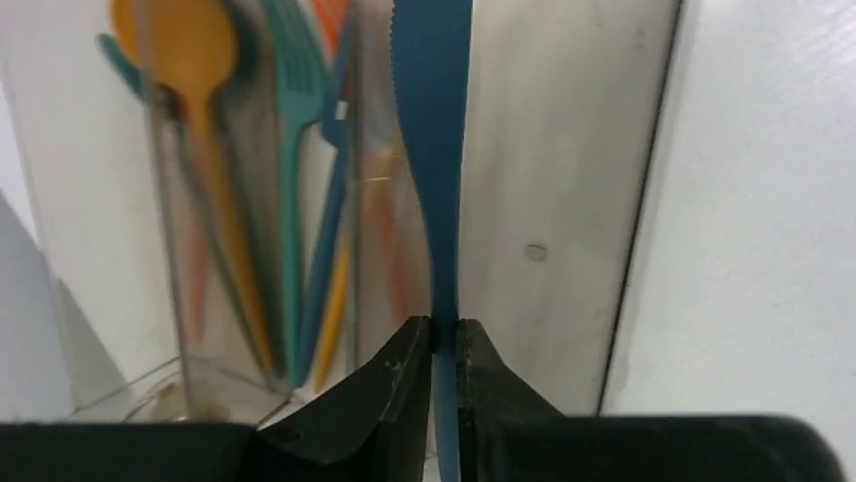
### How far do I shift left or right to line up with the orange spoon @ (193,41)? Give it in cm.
8.9 centimeters left

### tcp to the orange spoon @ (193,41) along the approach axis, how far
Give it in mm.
About 104 millimeters

